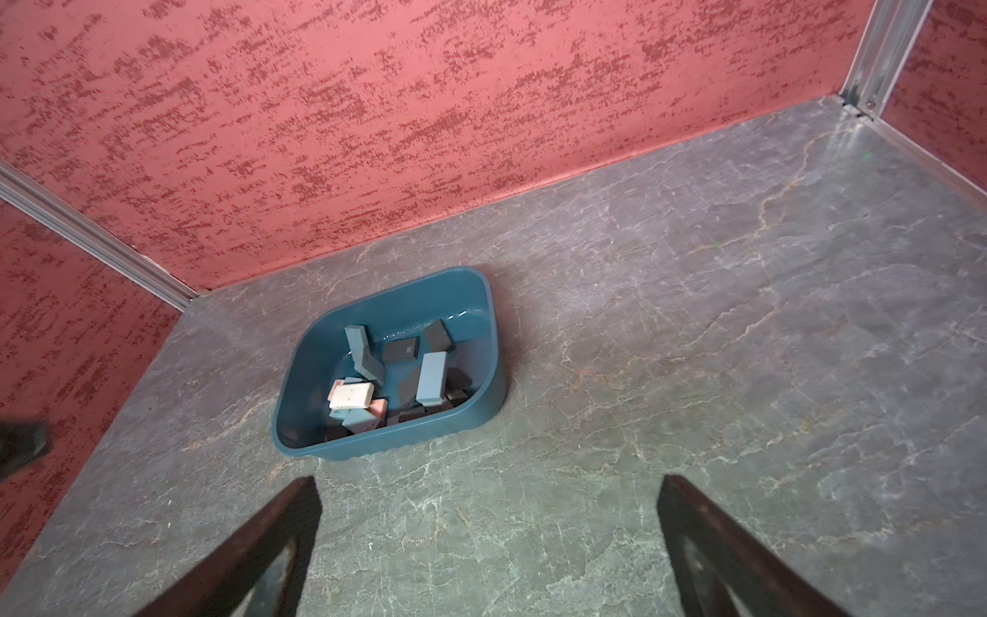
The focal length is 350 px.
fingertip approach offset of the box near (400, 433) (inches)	6.3
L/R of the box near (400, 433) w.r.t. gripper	left
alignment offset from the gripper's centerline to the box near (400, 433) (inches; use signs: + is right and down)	[-3.1, 5.6]
